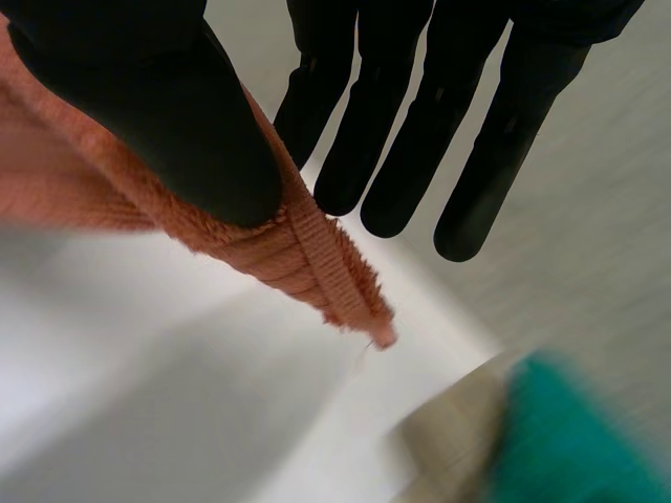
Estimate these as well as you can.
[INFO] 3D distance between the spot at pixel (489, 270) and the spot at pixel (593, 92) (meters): 0.252
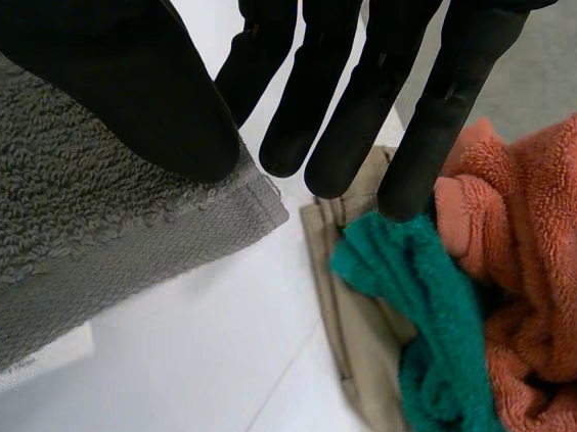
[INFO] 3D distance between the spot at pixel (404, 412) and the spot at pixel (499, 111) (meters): 0.447
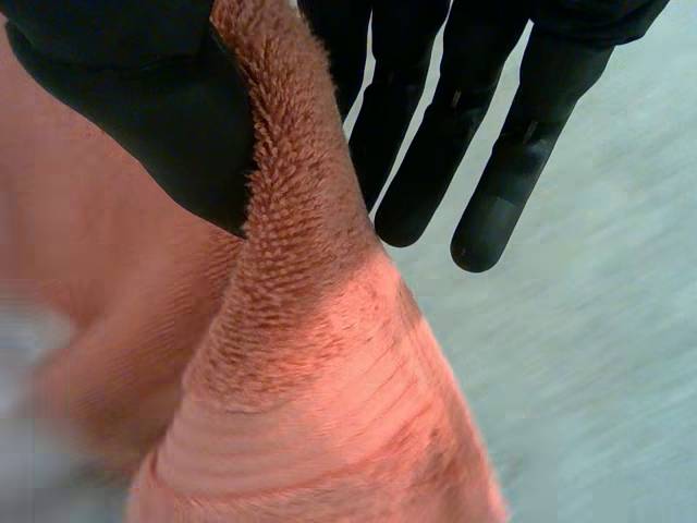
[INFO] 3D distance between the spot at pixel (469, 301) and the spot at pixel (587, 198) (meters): 0.198
